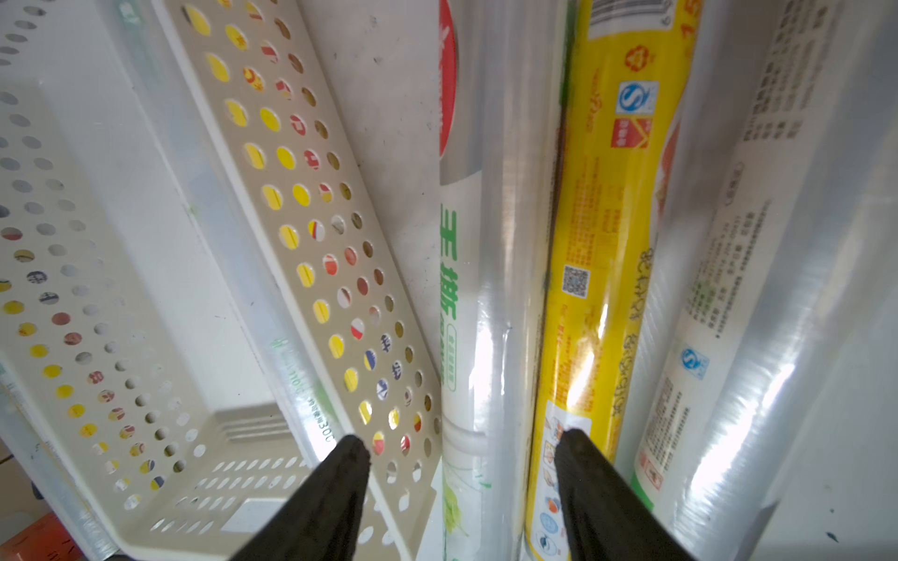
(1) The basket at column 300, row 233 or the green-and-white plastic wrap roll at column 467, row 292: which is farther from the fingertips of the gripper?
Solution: the basket
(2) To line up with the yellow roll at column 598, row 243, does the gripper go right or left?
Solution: right
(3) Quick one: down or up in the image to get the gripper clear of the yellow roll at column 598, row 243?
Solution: down
